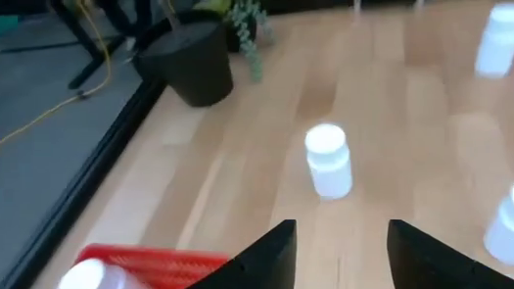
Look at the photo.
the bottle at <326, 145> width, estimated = 4 centimeters
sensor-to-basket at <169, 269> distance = 25 centimeters
